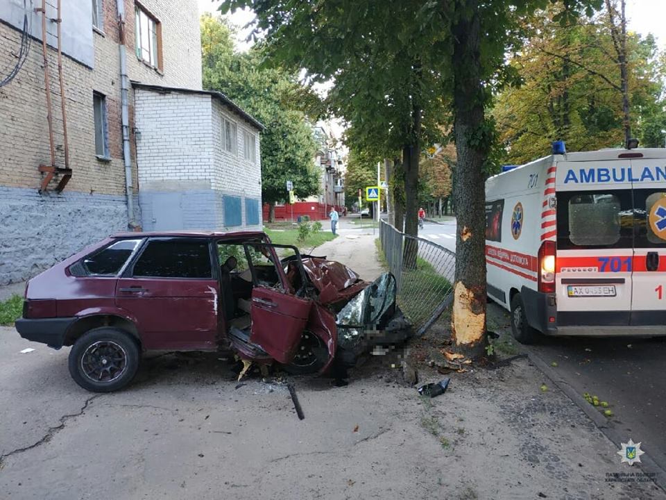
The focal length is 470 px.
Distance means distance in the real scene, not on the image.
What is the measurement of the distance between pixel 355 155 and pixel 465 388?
10.9 m

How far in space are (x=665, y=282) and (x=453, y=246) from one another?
626 inches

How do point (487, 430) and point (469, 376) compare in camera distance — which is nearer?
point (487, 430)

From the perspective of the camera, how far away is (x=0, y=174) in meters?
8.98

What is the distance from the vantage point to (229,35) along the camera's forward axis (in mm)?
36406

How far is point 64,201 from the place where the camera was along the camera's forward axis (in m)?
10.7

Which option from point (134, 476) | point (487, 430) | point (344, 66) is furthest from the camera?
point (344, 66)

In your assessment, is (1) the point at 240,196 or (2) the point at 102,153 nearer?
(2) the point at 102,153

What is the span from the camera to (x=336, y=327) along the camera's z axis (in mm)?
4578

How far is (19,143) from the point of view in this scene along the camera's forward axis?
9406 millimetres

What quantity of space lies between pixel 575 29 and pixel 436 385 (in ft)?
26.3

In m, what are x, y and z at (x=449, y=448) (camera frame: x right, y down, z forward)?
(0.87, 1.49, 3.51)

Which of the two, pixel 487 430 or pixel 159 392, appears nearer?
pixel 487 430

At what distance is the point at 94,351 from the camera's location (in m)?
4.55

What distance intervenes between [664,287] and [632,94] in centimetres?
794

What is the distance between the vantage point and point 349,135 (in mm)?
12414

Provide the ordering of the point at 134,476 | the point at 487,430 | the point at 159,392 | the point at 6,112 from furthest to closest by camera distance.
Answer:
1. the point at 6,112
2. the point at 159,392
3. the point at 487,430
4. the point at 134,476

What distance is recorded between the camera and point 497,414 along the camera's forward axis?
4059mm

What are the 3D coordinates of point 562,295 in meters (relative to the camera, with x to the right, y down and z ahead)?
(2.56, 0.51, 5.23)

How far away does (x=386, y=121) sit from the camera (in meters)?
9.42

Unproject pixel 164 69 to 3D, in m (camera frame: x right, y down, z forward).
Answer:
(-5.68, -6.10, 15.84)

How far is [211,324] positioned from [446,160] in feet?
140

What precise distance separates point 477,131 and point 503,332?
10.6ft
